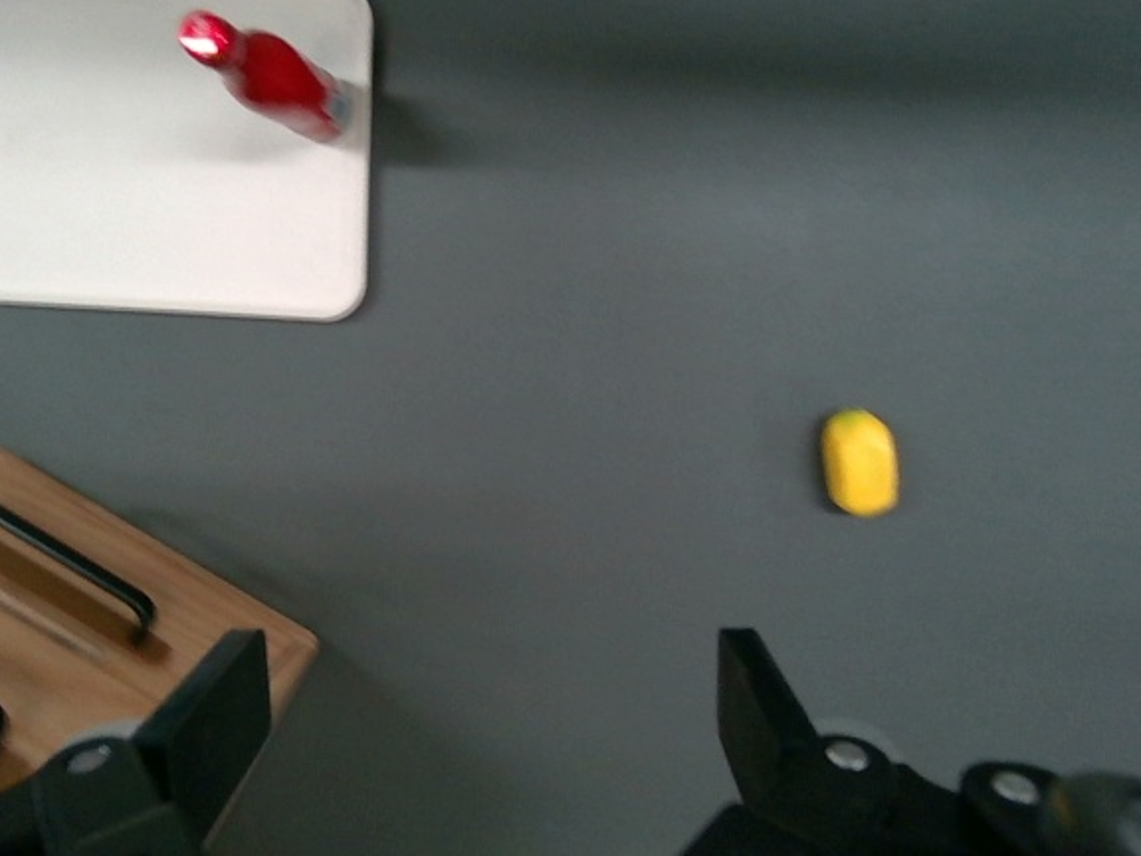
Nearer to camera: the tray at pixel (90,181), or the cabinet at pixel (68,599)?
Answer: cabinet
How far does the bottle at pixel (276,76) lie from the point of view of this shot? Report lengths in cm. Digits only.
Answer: 47.7
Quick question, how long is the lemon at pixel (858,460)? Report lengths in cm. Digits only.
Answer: 8.2
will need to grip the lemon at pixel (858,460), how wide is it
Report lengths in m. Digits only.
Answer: 0.053
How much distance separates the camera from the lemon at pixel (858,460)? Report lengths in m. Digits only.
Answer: 0.567
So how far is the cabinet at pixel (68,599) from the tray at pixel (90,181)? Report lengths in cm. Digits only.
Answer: 33.5
